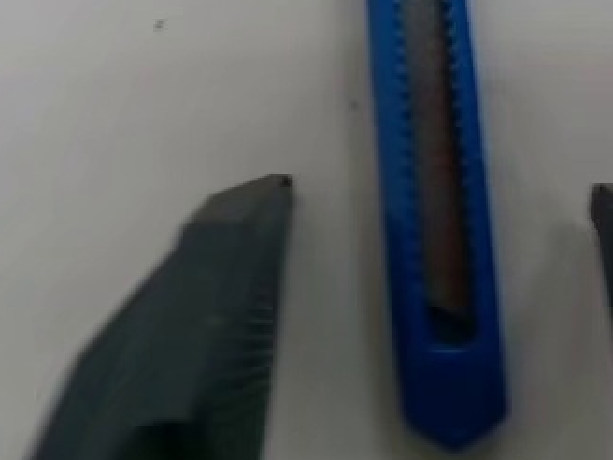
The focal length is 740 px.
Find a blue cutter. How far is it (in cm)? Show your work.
Pixel: (419, 40)
Edges: (372, 84), (473, 74)
Span in the image = √((473 - 372)² + (84 - 74)²) = 101 px
Actual span ≈ 1.4 cm
Distance from the camera = focal length × actual span / span in the image = 740 × 1.4 / 101 = 10.3 cm
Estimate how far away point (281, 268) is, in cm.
9.2
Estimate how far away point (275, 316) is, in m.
0.089
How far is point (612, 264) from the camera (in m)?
0.095
